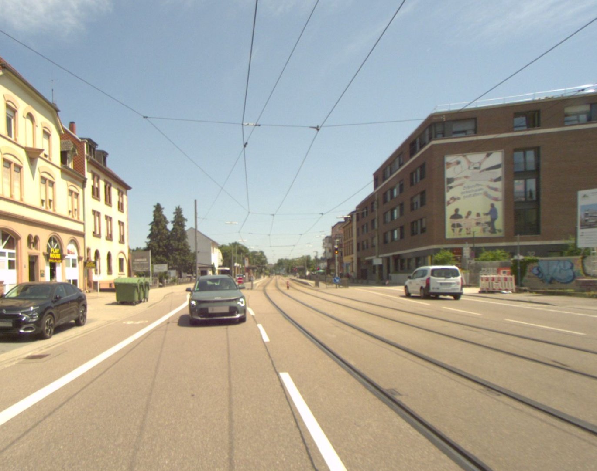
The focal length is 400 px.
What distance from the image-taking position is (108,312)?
16560 mm

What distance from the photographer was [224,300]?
12.6 metres

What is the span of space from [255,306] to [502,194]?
35.0 metres

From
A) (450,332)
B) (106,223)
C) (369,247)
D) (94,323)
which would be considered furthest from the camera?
(369,247)

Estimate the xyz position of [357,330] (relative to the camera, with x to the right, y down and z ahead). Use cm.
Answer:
(141, 254, 1103)

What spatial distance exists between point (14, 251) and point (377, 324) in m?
19.8

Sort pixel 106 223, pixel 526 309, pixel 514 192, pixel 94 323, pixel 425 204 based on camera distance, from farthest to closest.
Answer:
pixel 425 204, pixel 514 192, pixel 106 223, pixel 526 309, pixel 94 323

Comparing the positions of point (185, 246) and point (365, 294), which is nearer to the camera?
point (365, 294)

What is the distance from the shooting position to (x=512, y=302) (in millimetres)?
21272

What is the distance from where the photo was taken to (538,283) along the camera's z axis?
2812cm

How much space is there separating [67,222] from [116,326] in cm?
1740

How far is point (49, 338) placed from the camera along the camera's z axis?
30.4 feet

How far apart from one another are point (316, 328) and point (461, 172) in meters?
38.6

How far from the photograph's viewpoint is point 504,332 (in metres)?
11.1

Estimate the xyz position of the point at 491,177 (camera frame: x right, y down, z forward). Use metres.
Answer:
(17.51, -5.27, 45.68)

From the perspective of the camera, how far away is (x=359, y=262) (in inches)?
3311

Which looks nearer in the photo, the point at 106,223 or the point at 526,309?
the point at 526,309

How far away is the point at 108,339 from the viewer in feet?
32.9

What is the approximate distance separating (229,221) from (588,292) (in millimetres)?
39929

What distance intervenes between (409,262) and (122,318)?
4371cm

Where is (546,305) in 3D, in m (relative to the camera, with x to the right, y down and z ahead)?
(9.77, 3.10, 19.50)

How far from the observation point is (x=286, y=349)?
8118mm

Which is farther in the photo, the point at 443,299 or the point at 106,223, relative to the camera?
the point at 106,223
